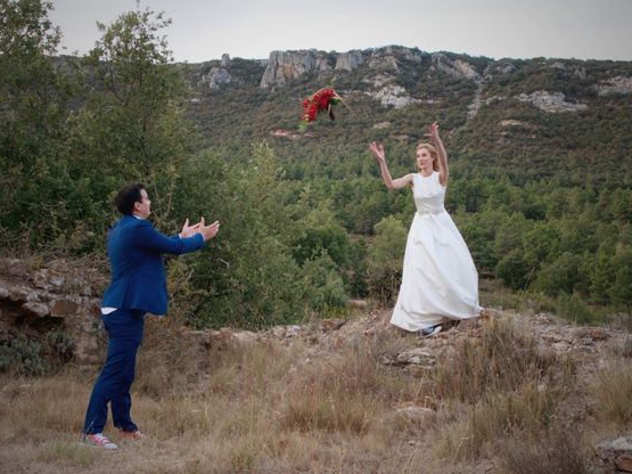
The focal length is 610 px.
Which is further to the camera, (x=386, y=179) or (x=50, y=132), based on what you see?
(x=50, y=132)

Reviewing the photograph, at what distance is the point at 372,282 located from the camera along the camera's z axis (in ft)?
35.1

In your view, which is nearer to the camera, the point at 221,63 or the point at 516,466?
the point at 516,466

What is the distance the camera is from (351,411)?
198 inches

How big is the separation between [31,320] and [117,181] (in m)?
5.95

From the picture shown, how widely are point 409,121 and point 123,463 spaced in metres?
48.0

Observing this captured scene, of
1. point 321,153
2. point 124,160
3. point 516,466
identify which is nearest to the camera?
point 516,466

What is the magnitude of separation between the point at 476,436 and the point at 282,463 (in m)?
1.41

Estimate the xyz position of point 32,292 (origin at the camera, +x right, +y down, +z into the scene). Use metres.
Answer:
(-3.13, 0.61, 6.67)

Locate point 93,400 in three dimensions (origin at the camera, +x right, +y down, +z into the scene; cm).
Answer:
(-167, 123, 456)

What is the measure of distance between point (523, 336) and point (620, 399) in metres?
1.64

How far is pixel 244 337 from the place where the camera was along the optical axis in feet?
24.8

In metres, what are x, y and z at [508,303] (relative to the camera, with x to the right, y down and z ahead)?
(3.85, 1.33, 12.26)

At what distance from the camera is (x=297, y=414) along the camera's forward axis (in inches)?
198

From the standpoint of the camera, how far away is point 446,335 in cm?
729

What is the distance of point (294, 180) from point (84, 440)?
42.9m

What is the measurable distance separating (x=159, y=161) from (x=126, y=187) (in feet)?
29.7

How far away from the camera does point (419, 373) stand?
6.34m

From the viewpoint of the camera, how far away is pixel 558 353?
6.49m

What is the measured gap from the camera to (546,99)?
6770 centimetres

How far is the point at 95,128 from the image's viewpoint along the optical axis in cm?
1296

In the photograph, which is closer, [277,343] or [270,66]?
[277,343]

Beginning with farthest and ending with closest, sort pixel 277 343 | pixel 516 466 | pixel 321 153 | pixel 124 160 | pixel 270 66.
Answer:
pixel 270 66 > pixel 321 153 > pixel 124 160 > pixel 277 343 > pixel 516 466
